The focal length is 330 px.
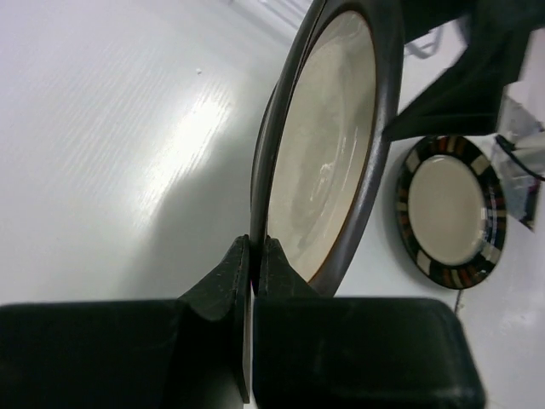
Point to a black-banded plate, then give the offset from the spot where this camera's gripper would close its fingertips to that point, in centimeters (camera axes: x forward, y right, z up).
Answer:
(452, 209), offset (33.8, 26.6, 1.2)

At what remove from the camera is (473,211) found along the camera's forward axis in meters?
0.503

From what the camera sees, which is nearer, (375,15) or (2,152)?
(375,15)

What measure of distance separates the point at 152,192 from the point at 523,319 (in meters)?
0.585

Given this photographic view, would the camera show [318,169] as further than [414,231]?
No

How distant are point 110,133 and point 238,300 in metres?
0.295

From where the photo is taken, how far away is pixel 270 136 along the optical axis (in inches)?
5.55

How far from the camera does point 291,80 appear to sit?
0.459 ft

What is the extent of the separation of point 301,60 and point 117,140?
244mm

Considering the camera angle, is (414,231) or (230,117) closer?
(230,117)

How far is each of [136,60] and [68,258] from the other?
204 mm

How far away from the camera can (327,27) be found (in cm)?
15.6

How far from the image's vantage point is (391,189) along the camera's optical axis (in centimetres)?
45.2

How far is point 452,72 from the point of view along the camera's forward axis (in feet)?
0.693

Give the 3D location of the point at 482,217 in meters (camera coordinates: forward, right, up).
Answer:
(0.507, 0.316, -0.020)

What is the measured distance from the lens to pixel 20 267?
10.97 inches

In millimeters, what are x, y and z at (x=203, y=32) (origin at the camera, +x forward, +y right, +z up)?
(370, -80, 192)

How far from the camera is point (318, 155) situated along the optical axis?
0.190 meters
